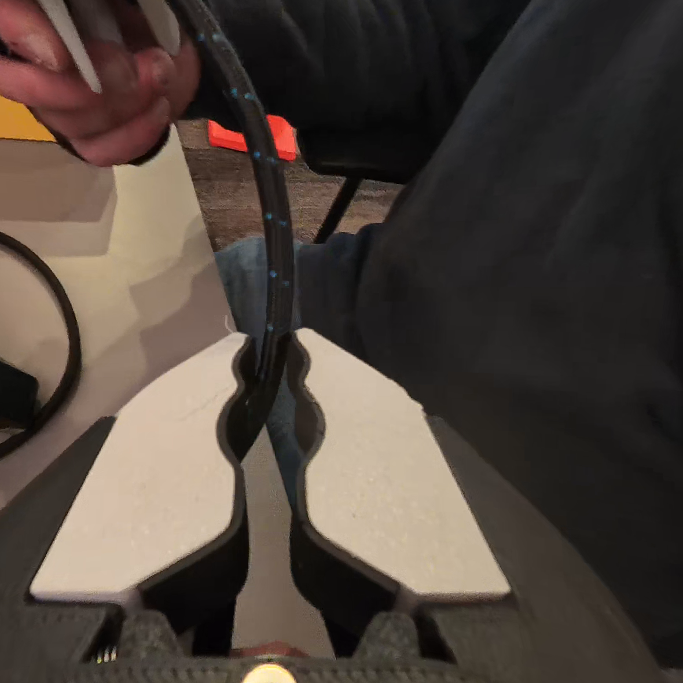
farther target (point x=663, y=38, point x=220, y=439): point x=663, y=38
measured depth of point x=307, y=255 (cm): 47
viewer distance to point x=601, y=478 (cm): 29
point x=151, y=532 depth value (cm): 7
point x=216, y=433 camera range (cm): 9
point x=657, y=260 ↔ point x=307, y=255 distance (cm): 28
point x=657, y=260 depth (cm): 27
